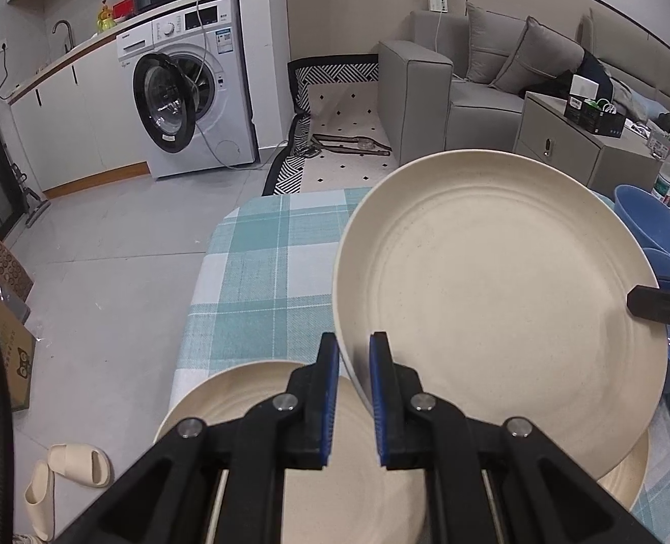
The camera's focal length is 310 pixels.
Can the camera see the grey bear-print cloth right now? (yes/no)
No.
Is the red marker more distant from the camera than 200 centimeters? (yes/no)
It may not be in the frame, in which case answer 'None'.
None
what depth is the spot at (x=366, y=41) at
Approximately 143.7 centimeters.
